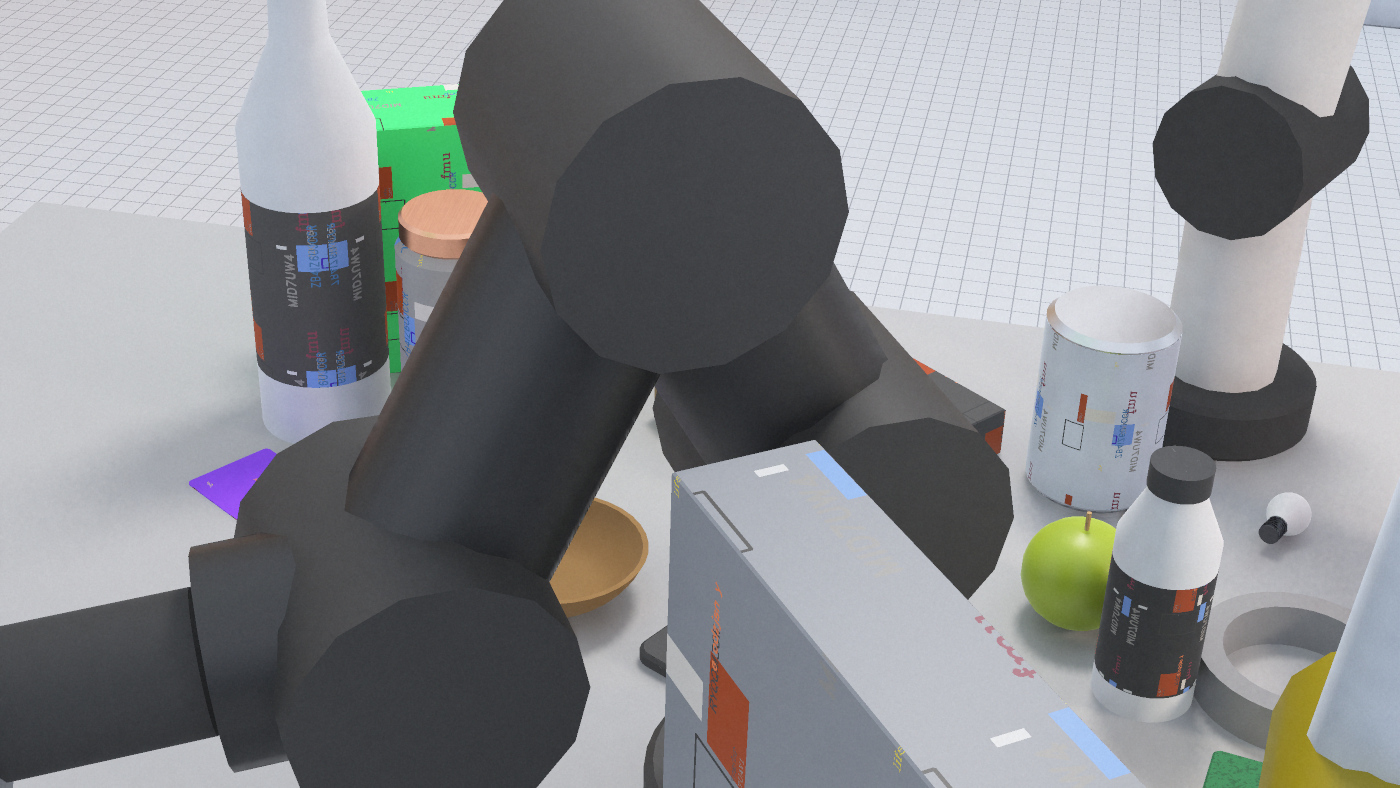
[request] Depth of the bottle located at (1159,591) from the viewer? (in cm) Answer in JSON.
[reply] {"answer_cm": 93.1}
[request] Depth of the can located at (1101,396) from the viewer? (in cm) Answer in JSON.
[reply] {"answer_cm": 108.2}
[request] Depth of the bulb located at (1285,517) from the viewer? (in cm) Answer in JSON.
[reply] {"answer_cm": 109.5}
[request] Depth of the spot at (50,643) from the viewer? (in cm) Answer in JSON.
[reply] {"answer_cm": 69.7}
[request] Depth of the spot at (1263,22) from the viewer? (in cm) Answer in JSON.
[reply] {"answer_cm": 106.5}
[request] Depth of the spot at (261,439) from the viewer? (in cm) Answer in JSON.
[reply] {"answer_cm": 116.4}
